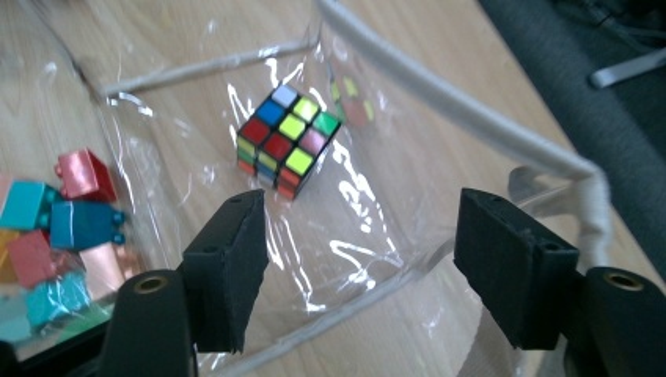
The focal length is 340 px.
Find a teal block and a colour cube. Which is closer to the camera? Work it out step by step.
Teal block: at (30, 195), depth ≈ 21.6 cm
Colour cube: at (288, 132), depth ≈ 24.0 cm
Depths: 21.6 < 24.0
Answer: teal block
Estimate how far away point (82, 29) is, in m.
0.292
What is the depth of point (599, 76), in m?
1.354
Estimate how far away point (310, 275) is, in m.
0.271
